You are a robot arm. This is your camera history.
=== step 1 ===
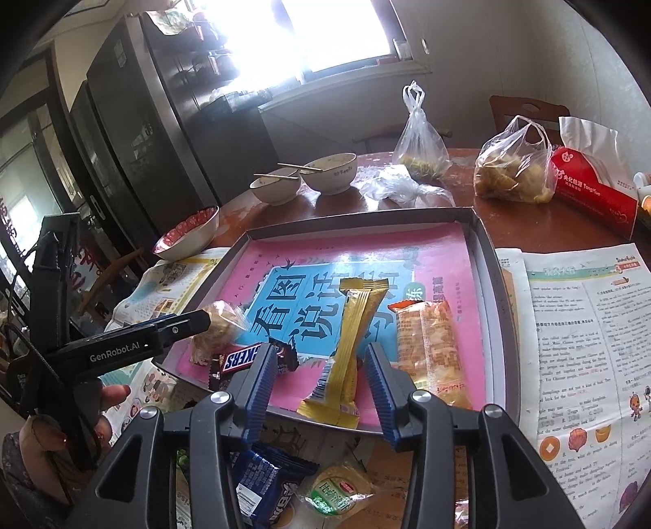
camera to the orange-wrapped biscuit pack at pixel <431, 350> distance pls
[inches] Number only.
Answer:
5.5
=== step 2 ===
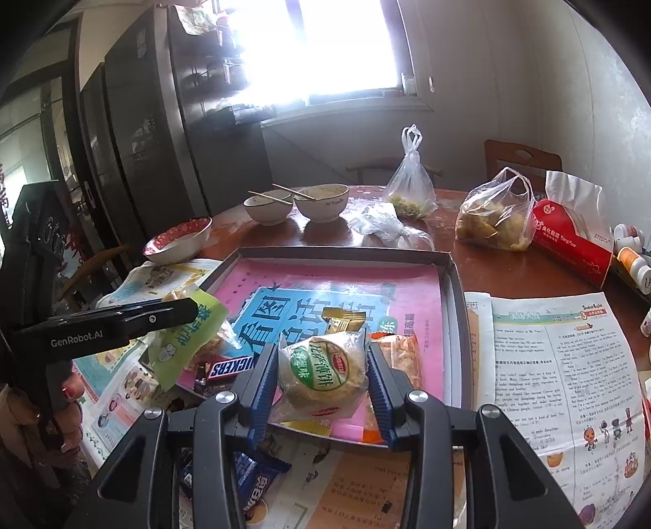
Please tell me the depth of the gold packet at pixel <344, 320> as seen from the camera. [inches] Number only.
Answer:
8.4
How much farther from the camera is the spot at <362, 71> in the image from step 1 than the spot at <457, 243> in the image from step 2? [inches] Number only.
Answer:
18.7
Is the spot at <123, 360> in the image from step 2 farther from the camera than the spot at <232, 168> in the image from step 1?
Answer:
No.
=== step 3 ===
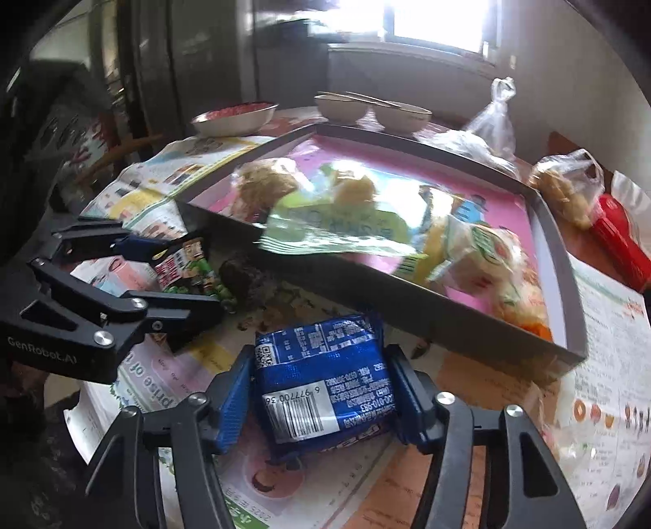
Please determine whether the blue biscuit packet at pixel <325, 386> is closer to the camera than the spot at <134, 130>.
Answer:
Yes.
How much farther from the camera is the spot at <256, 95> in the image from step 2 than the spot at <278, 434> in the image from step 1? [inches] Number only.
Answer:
31.8
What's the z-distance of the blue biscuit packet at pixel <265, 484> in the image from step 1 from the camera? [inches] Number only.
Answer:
4.4
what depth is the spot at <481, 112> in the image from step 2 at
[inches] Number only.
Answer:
30.9
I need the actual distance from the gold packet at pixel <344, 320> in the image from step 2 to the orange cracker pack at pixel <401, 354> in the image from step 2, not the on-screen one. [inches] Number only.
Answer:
2.3
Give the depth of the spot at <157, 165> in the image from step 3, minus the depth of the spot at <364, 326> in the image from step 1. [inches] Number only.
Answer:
5.6
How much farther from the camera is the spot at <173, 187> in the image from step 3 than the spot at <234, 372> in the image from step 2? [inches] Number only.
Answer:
2.1
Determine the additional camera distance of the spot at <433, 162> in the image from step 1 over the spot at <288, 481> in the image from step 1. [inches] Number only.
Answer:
9.8
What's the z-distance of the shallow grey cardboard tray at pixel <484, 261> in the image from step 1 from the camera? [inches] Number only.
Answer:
7.5
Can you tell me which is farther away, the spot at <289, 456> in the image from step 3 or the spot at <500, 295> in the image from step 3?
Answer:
spot at <500, 295> in the image from step 3
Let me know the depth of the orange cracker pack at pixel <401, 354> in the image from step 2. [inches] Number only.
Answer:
7.1
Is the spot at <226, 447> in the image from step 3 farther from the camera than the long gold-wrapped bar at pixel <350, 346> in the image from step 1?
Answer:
No.
